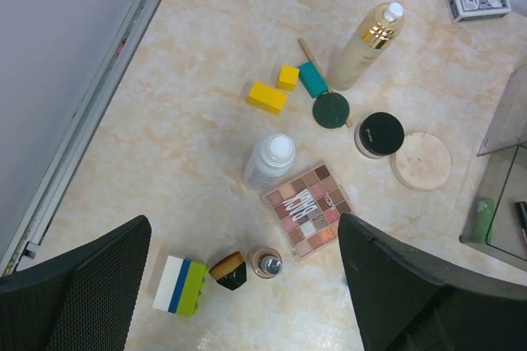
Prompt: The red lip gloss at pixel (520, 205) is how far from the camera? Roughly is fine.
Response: Approximately 18 in.

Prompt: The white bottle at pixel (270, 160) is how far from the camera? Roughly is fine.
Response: Approximately 12 in.

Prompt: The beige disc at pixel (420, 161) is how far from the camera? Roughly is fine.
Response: Approximately 18 in.

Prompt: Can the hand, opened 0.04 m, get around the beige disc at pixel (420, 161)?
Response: nope

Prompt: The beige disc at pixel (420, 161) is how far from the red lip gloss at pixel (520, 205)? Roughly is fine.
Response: Roughly 6 in in a straight line.

